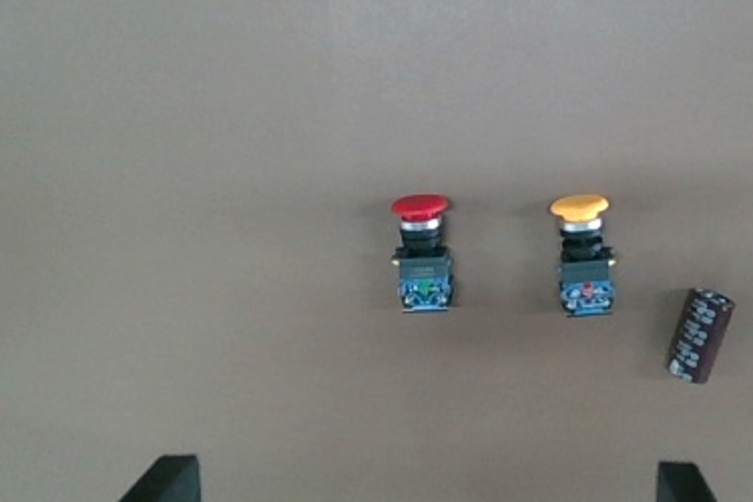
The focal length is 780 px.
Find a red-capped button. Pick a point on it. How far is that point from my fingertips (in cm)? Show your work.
Where the fingertips would meet: pixel (435, 480), depth ≈ 16.4 cm
Red-capped button: pixel (416, 205), depth ≈ 53.1 cm
Ahead = object depth - fingertip depth = 53.1 - 16.4 = 36.7 cm
Right of the fingertips ≈ -3.7 cm
Down from the fingertips ≈ -5.4 cm
Straight-line distance = sqrt(ahead^2 + right^2 + down^2) = sqrt(36.7^2 + (-3.7)^2 + (-5.4)^2) = 37.3 cm
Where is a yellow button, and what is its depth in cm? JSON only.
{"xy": [573, 209], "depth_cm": 52.2}
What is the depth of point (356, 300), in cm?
56.8
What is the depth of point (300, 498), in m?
0.600
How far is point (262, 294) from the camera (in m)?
0.570
